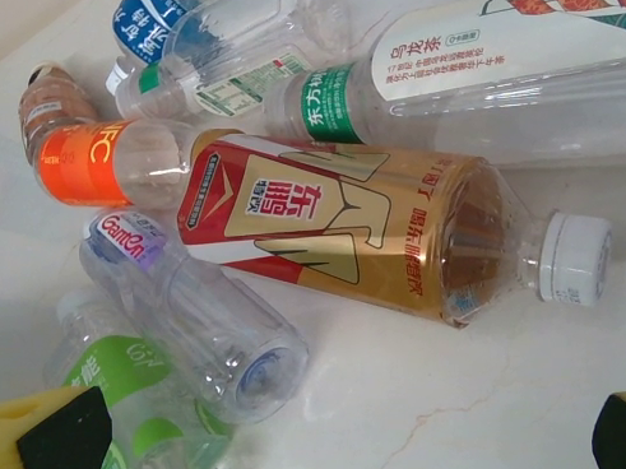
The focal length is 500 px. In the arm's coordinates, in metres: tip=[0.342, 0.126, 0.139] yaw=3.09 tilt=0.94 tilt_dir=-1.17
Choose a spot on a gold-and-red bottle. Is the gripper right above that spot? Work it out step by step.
Gold-and-red bottle: pixel (360, 230)
Going straight down, the gripper lands at: (516, 417)
Offset right in the picture ≈ -0.033 m
Offset up in the picture ≈ 0.063 m
Picture right, in the arm's axes = (cos(yaw), sin(yaw)) = (cos(3.09), sin(3.09)) = (-0.999, 0.052)
Picture up, in the arm's axes = (-sin(yaw), cos(yaw)) = (-0.052, -0.999)
Move = offset right · picture right + offset up · picture up = -0.033 · (-0.999, 0.052) + 0.063 · (-0.052, -0.999) = (0.030, -0.065) m
New position = tip + move = (0.342, 0.126) + (0.030, -0.065) = (0.372, 0.061) m
Length of the move = √(0.030² + (-0.065)²) = 0.072 m
Lined up (within 0.02 m)? 0.072 ≥ 0.02, so no
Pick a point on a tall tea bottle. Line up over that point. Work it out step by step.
Tall tea bottle: pixel (551, 33)
Going straight down, the gripper lands at: (516, 417)
Offset right in the picture ≈ 0.040 m
Offset up in the picture ≈ 0.116 m
Picture right, in the arm's axes = (cos(yaw), sin(yaw)) = (cos(3.09), sin(3.09)) = (-0.999, 0.052)
Picture up, in the arm's axes = (-sin(yaw), cos(yaw)) = (-0.052, -0.999)
Move = offset right · picture right + offset up · picture up = 0.040 · (-0.999, 0.052) + 0.116 · (-0.052, -0.999) = (-0.046, -0.114) m
New position = tip + move = (0.342, 0.126) + (-0.046, -0.114) = (0.296, 0.012) m
Length of the move = √((-0.046)² + (-0.114)²) = 0.123 m
Lined up to begin with (within 0.02 m)? 0.123 ≥ 0.02, so no
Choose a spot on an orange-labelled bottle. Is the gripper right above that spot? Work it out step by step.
Orange-labelled bottle: pixel (86, 162)
Going straight down, the gripper lands at: (516, 417)
Offset right in the picture ≈ -0.230 m
Offset up in the picture ≈ 0.146 m
Picture right, in the arm's axes = (cos(yaw), sin(yaw)) = (cos(3.09), sin(3.09)) = (-0.999, 0.052)
Picture up, in the arm's axes = (-sin(yaw), cos(yaw)) = (-0.052, -0.999)
Move = offset right · picture right + offset up · picture up = -0.230 · (-0.999, 0.052) + 0.146 · (-0.052, -0.999) = (0.222, -0.158) m
New position = tip + move = (0.342, 0.126) + (0.222, -0.158) = (0.564, -0.032) m
Length of the move = √(0.222² + (-0.158)²) = 0.272 m
Lined up (within 0.02 m)? 0.272 ≥ 0.02, so no
